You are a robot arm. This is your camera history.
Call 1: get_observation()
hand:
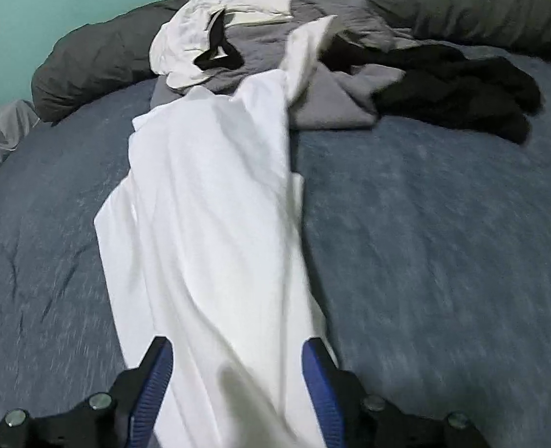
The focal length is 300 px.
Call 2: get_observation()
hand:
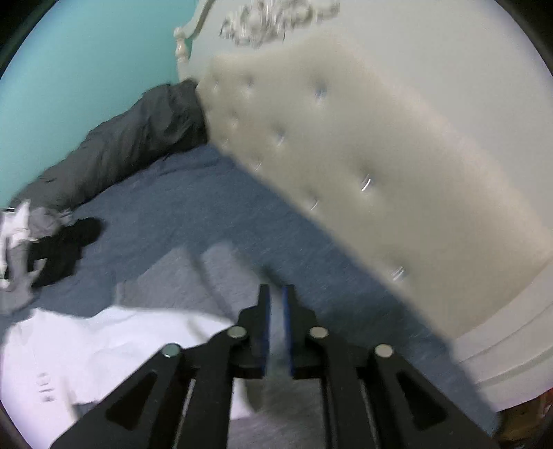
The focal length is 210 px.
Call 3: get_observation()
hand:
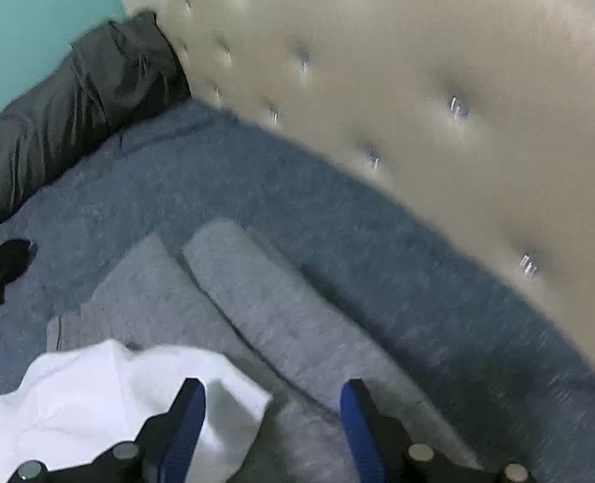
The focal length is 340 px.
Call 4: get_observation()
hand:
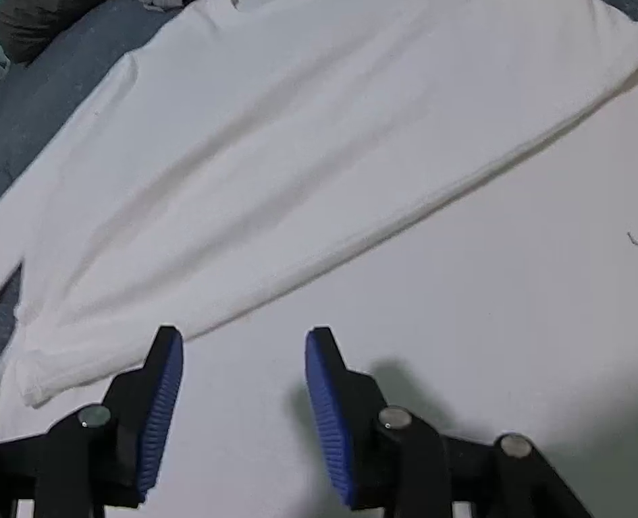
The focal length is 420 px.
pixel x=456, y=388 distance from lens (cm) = 13
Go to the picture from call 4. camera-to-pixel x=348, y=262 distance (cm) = 18
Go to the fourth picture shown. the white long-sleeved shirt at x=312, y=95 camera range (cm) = 24
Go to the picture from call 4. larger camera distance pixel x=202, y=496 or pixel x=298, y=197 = pixel x=298, y=197
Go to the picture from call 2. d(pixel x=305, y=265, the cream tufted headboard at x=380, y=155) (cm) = 21
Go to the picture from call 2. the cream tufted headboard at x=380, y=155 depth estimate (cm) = 24
